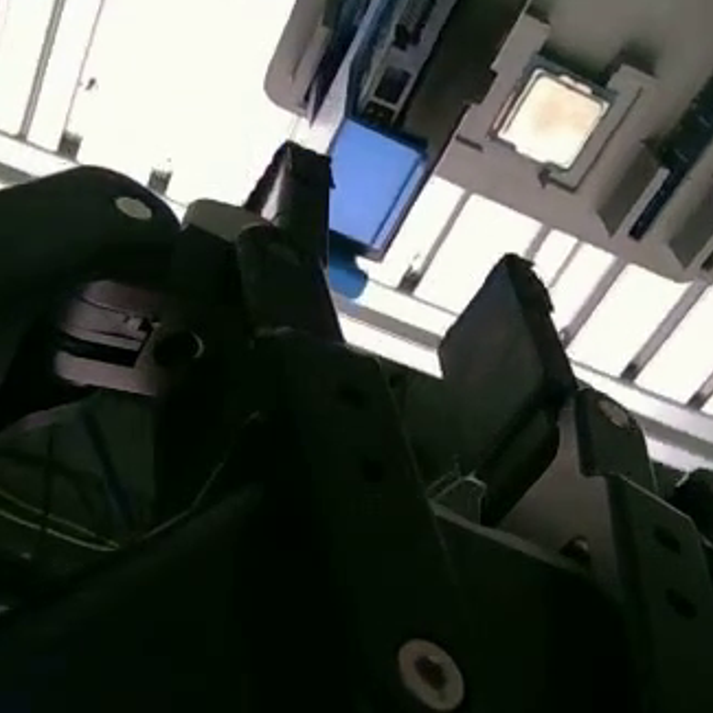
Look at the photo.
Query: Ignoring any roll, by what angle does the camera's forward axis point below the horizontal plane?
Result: 54°
